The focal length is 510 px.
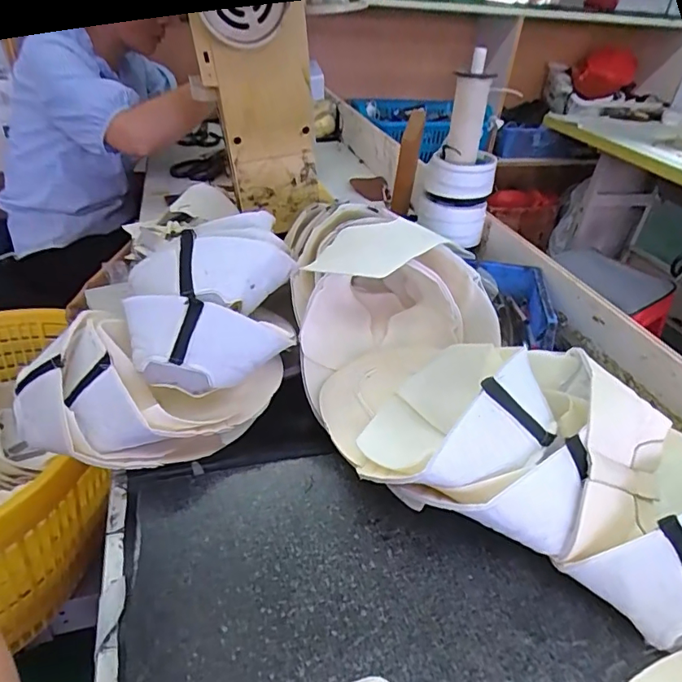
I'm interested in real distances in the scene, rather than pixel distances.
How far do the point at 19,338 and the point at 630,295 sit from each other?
1452mm

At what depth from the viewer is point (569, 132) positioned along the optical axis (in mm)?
1834

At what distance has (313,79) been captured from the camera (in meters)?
0.720

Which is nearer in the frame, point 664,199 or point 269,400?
point 269,400

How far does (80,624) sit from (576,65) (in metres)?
2.337

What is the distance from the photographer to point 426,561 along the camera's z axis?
38.3 cm

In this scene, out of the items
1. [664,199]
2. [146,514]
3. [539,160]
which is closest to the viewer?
[146,514]

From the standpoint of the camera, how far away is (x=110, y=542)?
0.402m

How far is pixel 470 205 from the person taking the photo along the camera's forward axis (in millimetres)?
738

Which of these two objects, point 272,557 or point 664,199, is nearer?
point 272,557

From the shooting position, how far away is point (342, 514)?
16.16 inches

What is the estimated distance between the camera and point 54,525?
0.727 m

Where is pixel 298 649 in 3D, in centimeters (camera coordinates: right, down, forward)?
(-2.8, 19.8, 32.7)

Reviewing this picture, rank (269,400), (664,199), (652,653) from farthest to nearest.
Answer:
(664,199)
(269,400)
(652,653)

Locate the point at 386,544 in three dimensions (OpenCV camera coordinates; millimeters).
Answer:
(35, 158, 394)

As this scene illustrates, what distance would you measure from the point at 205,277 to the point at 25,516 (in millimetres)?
410

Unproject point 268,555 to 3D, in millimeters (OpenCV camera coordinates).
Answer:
(-55, 161, 380)

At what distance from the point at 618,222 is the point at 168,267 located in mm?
1947

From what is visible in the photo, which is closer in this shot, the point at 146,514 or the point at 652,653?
the point at 652,653

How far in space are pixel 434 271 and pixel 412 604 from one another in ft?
0.988

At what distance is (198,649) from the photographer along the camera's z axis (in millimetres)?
323

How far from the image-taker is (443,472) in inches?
14.47

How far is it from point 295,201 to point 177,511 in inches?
20.98
